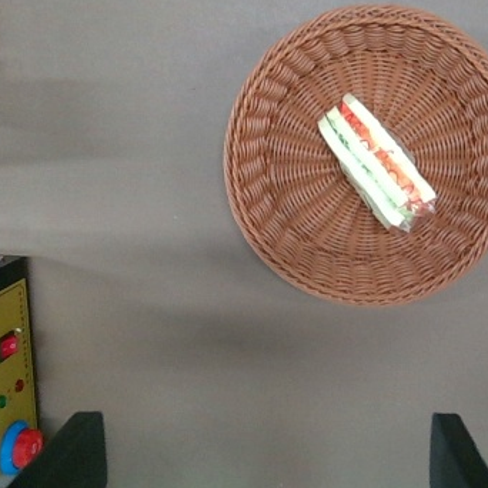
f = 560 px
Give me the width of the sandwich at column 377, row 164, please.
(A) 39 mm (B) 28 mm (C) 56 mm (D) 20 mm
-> (C)
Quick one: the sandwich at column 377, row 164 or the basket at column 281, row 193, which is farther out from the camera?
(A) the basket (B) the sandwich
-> (A)
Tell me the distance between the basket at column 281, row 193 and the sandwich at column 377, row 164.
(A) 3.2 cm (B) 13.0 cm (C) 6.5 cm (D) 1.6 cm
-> (B)
